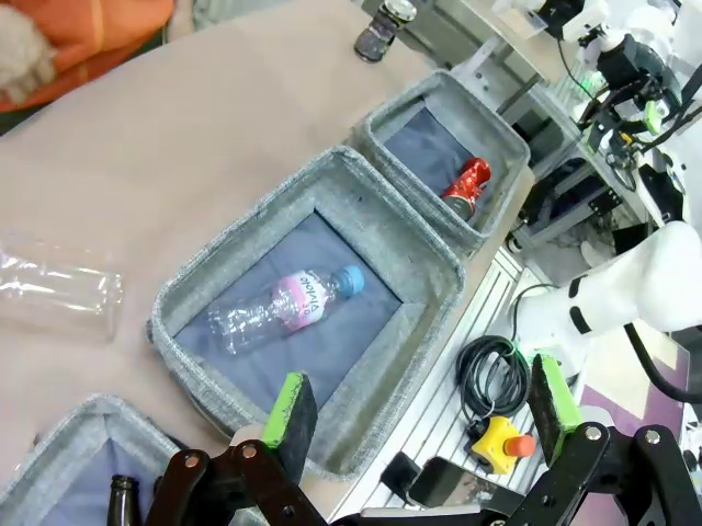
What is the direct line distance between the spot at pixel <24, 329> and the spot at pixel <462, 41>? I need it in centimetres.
183.8

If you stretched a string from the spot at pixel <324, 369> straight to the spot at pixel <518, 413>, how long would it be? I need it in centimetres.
45.7

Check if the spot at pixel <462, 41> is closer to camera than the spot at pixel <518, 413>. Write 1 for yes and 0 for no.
0

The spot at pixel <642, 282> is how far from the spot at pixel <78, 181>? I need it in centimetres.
78.7

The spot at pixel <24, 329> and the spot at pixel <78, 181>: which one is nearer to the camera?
spot at pixel <24, 329>

